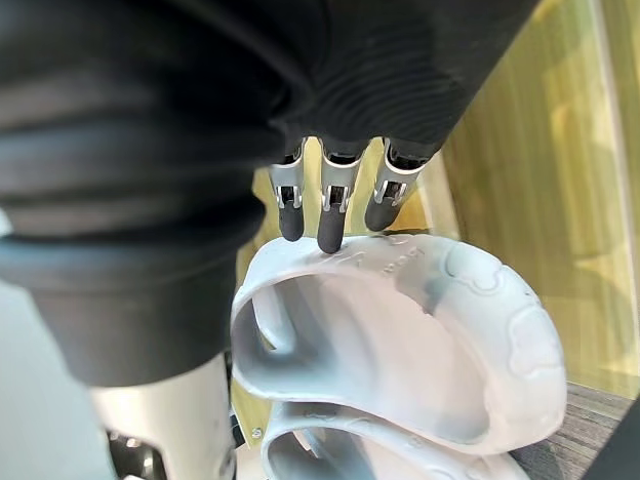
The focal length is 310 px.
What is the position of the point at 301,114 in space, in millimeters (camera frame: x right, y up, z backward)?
(-4, 25, -63)

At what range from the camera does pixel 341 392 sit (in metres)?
0.176

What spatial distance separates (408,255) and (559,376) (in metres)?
0.073

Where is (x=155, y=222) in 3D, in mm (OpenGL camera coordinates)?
(-23, 3, -43)

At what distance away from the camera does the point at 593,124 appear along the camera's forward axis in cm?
19.1

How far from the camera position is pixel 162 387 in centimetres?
5.2

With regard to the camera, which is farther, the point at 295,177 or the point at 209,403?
the point at 295,177

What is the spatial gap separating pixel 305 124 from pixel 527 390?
0.412 feet

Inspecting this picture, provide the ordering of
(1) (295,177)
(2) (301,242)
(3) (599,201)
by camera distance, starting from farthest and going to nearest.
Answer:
(3) (599,201) → (2) (301,242) → (1) (295,177)

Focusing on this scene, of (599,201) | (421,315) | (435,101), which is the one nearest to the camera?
(435,101)

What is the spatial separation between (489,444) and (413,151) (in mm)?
120

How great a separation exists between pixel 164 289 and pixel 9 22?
0.035m

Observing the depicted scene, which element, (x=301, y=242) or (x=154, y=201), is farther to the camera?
(x=301, y=242)

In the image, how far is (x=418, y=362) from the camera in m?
0.154

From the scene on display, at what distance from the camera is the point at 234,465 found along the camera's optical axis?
0.074 meters

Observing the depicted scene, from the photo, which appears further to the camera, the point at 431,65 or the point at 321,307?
the point at 321,307

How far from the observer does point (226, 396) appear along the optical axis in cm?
6.5

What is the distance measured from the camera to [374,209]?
14.1 centimetres

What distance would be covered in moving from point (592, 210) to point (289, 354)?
0.717 ft

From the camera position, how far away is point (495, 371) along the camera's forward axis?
11.6 cm

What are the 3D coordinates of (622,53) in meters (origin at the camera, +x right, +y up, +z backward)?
(0.208, 0.128, -0.215)

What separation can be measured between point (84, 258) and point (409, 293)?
11.6 centimetres

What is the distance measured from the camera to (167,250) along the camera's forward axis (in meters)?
0.043
